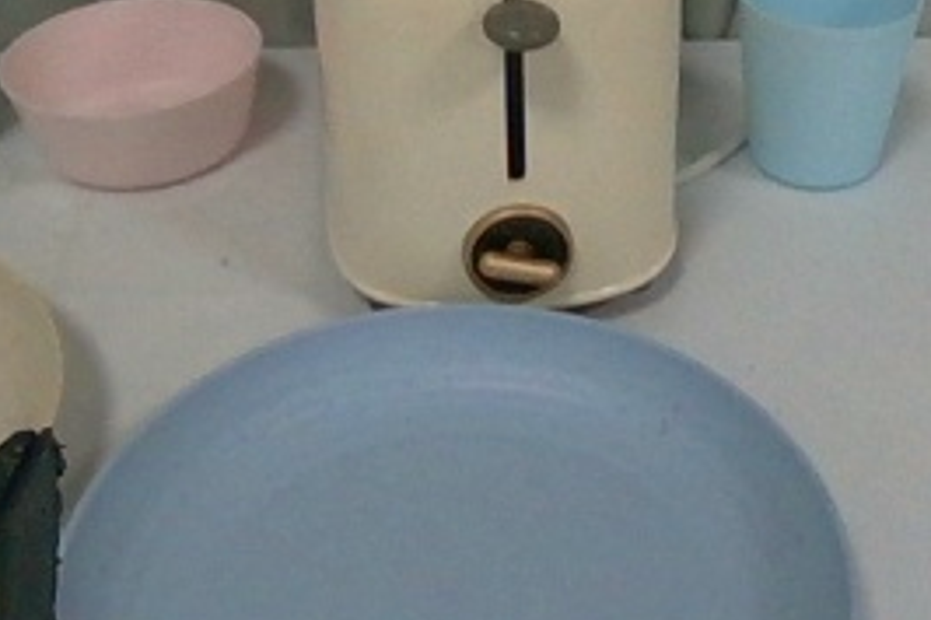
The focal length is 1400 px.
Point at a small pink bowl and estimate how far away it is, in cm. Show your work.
Position in the image: (127, 124)
Endpoints: (5, 92), (253, 92)
Span in the image = 253 - 5 = 248 px
True span ≈ 11.1 cm
Depth = focal length · true span / span in the image = 1400 · 11.1 / 248 = 62.7 cm
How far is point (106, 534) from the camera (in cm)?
41.6
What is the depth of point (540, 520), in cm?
43.6
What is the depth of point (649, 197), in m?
0.510
